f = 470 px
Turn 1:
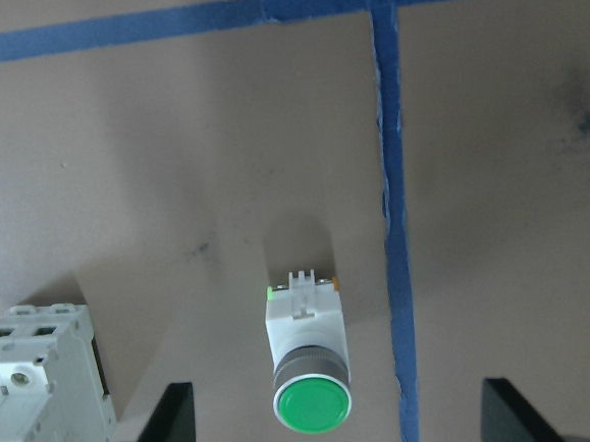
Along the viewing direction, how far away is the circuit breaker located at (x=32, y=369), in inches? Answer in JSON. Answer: {"result_in": 6.9}
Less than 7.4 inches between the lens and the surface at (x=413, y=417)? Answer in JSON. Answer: {"result": false}
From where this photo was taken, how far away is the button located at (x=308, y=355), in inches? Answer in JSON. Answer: {"result_in": 6.5}
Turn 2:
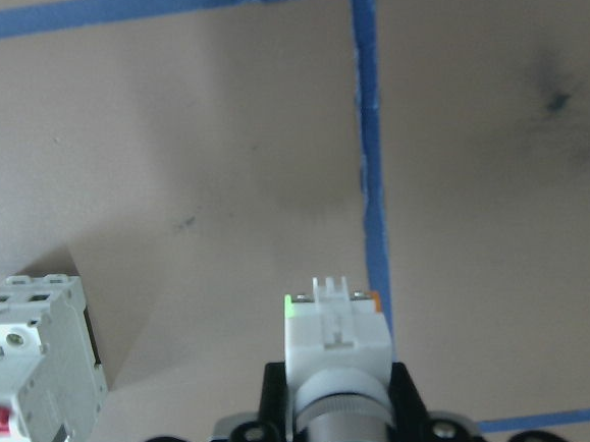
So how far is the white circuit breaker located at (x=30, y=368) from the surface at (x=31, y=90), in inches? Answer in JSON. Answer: {"result_in": 4.4}
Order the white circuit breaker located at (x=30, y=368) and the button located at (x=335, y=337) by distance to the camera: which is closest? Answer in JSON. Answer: {"result": "button"}
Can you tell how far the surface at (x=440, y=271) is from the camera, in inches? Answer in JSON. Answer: {"result_in": 8.9}
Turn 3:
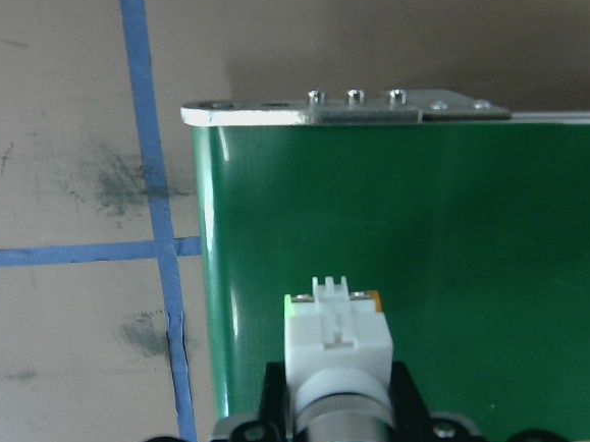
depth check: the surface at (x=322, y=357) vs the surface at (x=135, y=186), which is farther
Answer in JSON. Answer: {"result": "surface at (x=135, y=186)"}
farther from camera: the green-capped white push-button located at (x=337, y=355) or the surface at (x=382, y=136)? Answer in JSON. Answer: {"result": "surface at (x=382, y=136)"}
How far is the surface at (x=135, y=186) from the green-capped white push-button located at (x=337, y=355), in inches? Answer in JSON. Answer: {"result_in": 5.9}
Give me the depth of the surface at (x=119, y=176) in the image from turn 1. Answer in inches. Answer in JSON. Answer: {"result_in": 7.6}
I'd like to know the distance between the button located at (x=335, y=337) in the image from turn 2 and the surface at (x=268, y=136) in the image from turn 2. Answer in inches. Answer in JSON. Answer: {"result_in": 3.9}
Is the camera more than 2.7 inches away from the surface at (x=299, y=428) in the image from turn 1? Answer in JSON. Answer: {"result": true}
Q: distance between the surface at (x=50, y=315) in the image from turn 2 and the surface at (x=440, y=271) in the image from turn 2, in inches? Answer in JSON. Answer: {"result_in": 6.9}
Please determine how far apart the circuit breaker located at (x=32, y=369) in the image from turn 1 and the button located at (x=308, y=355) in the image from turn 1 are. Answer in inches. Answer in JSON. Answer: {"result_in": 4.1}
